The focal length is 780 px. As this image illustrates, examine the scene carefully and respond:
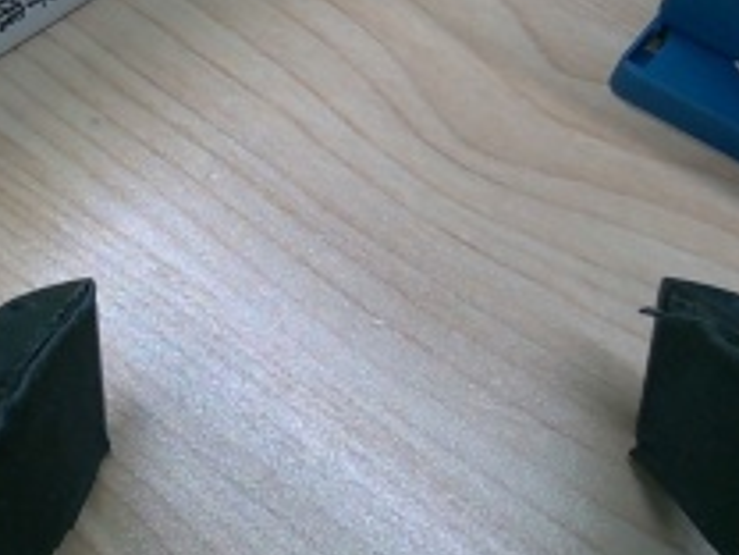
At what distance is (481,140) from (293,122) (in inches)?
1.25

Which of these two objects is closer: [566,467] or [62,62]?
[566,467]

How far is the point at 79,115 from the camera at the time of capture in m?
0.13

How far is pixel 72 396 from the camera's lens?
0.08 m

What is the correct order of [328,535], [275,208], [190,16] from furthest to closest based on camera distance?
[190,16]
[275,208]
[328,535]

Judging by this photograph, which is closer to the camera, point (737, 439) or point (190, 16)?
point (737, 439)

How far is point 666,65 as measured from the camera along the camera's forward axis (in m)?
0.13

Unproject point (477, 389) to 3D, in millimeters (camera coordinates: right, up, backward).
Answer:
(15, -16, -108)

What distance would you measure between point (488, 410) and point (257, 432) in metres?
0.03

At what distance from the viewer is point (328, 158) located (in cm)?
12.7

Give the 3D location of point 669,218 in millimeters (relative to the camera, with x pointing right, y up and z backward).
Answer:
(47, 9, -125)

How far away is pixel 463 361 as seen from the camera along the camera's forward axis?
0.11 meters

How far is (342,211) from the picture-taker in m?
0.12

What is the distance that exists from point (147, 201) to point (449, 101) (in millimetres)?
54

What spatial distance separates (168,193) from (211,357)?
0.03 meters

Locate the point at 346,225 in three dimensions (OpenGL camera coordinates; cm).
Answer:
(-0.4, 0.8, -12.1)

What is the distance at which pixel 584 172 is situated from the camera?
0.13 meters

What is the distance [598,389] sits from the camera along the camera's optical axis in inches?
4.32

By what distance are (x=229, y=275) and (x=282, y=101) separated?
0.116 ft

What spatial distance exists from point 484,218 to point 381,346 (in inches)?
1.09

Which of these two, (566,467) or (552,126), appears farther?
(552,126)

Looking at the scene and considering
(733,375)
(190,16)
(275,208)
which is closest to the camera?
(733,375)

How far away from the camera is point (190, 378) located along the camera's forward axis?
10.6 cm
